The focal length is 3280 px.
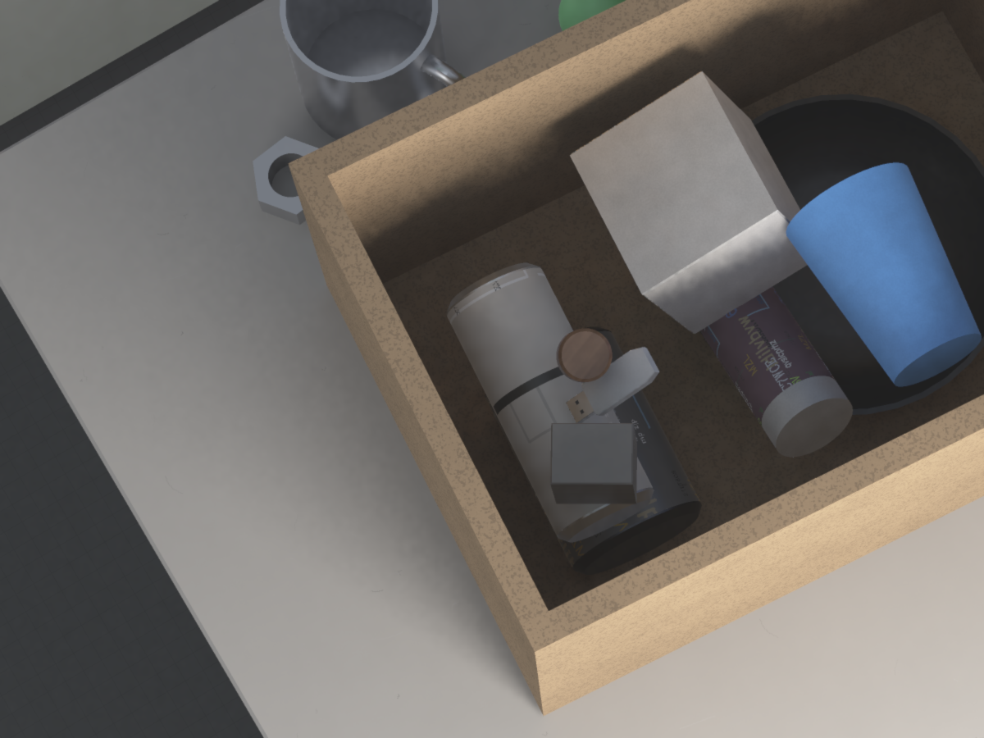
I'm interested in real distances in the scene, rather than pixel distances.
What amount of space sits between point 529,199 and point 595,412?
0.187 m

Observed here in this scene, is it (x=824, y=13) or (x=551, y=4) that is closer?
(x=824, y=13)

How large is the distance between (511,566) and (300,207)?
0.327 metres

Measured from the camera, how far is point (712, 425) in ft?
5.684

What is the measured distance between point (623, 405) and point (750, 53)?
0.193m

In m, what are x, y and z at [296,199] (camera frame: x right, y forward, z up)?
(-0.104, 1.751, 0.090)

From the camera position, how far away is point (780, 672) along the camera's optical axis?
5.589ft

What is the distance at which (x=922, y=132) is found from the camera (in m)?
1.731

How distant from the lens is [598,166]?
161.3cm

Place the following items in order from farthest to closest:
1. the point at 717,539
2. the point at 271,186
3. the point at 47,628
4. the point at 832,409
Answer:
the point at 47,628, the point at 271,186, the point at 832,409, the point at 717,539

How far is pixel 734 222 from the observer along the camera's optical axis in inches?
62.06

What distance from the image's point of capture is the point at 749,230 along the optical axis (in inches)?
61.98

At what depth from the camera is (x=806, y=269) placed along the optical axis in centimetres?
174.7

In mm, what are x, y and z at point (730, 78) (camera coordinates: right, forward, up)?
(124, 1710, 152)

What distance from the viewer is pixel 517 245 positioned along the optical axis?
69.26 inches

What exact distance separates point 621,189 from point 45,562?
97.0 cm

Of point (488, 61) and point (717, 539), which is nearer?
point (717, 539)
